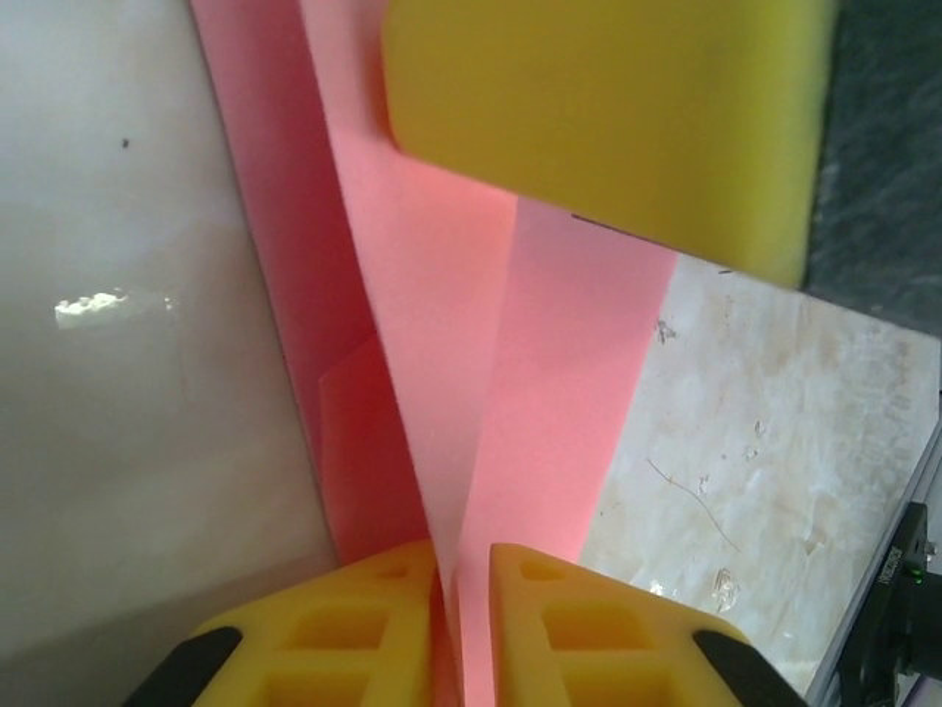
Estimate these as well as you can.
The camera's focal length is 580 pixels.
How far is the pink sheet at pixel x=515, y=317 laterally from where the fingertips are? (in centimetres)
0.9 cm to the right
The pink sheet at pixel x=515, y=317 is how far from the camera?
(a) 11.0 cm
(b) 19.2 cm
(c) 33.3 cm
a
